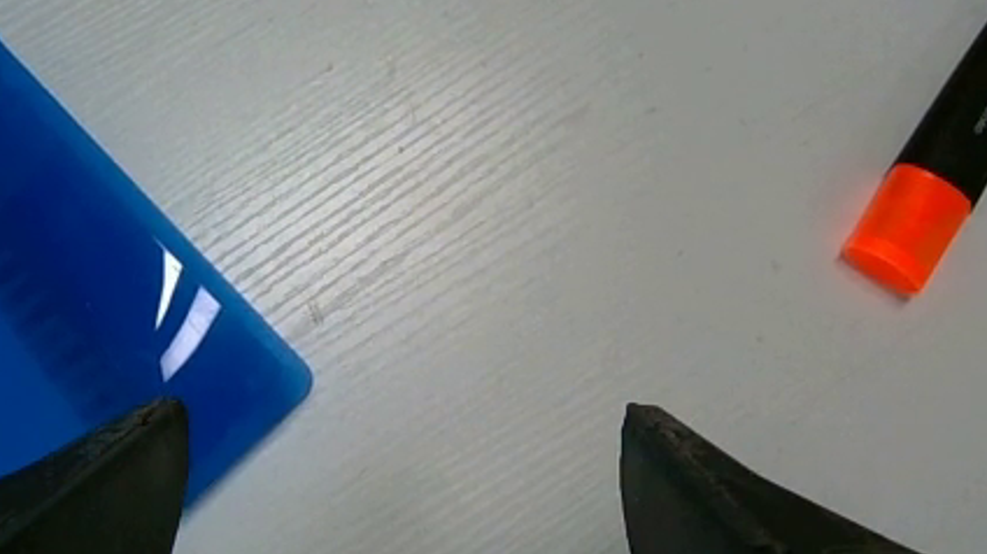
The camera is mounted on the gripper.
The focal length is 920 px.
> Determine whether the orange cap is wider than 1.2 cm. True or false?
True.
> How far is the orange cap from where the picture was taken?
About 27.4 cm.
